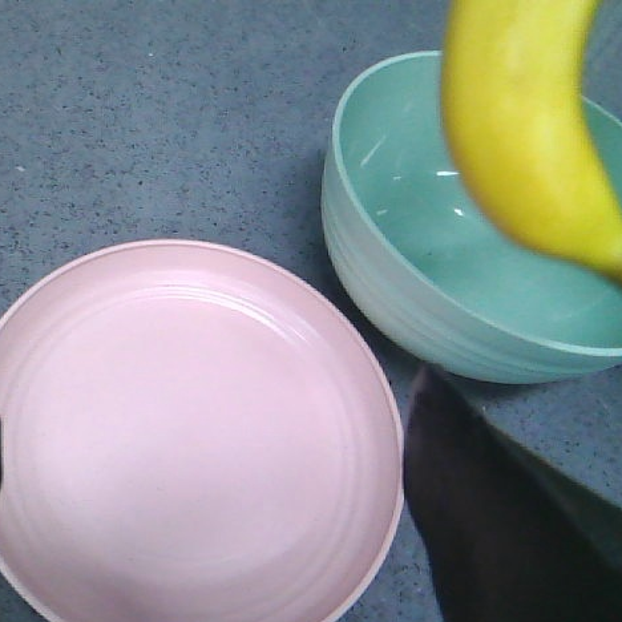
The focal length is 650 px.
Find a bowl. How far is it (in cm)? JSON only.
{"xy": [394, 226], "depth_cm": 40.3}
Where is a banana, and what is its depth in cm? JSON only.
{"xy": [517, 133], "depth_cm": 17.4}
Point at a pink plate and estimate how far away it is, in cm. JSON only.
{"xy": [201, 425], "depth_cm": 30.9}
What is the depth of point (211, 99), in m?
0.462
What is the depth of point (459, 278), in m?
0.395
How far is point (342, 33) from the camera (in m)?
0.544
